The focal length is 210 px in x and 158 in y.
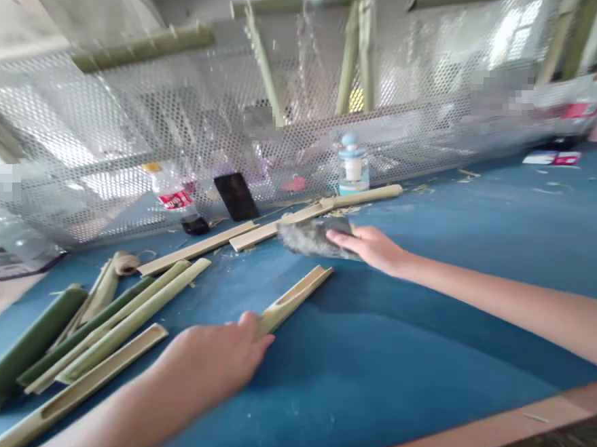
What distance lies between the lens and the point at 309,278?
0.33 m

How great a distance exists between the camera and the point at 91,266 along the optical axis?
49.8cm

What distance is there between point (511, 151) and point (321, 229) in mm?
774

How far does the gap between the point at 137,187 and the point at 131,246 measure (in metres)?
0.21

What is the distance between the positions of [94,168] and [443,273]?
2.314 ft

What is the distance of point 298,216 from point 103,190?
0.49 metres

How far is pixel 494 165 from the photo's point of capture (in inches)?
25.19

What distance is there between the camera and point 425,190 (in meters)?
0.58

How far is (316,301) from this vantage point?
1.023ft

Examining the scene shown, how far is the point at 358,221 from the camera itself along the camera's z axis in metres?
0.49

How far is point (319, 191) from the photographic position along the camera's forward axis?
2.230 ft

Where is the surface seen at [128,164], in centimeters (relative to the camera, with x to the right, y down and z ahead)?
(-39.0, -18.2, 46.6)

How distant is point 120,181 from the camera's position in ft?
1.60

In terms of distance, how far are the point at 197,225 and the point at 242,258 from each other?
196mm

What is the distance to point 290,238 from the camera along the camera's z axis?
323 mm

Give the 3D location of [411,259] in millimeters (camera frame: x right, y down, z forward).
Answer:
(139, 58, 276)

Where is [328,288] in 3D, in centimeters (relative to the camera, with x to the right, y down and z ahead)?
(4.4, 12.9, 32.9)
